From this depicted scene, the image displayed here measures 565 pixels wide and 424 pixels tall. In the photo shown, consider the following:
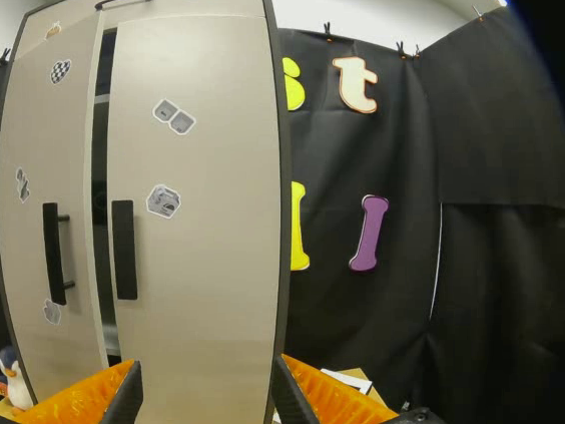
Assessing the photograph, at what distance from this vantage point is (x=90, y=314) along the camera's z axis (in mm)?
318

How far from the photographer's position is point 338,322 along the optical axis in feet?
3.412

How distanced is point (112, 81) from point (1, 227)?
31.0cm

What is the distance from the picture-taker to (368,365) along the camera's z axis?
1.088m

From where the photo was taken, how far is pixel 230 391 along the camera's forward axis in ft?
1.206

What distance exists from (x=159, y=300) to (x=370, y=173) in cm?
89.9

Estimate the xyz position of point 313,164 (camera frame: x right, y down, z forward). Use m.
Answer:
(0.108, -0.179, 1.002)

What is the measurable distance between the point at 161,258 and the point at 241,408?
29.3cm

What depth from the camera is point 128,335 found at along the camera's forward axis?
34.1 centimetres

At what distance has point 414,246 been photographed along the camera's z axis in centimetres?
110.7

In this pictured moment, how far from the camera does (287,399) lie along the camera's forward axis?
0.109 meters

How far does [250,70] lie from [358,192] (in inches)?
28.93

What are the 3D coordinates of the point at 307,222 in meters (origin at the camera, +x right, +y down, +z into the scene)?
(0.082, 0.035, 0.998)

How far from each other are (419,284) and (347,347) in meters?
0.413

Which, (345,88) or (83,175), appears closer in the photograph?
(83,175)

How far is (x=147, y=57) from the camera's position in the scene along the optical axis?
1.163 ft

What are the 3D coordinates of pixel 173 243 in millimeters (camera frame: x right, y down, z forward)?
(-135, 43, 360)

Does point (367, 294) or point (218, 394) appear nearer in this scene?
point (218, 394)

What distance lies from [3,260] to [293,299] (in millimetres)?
866

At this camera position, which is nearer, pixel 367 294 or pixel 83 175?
pixel 83 175

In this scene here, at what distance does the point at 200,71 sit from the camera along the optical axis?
1.221 ft
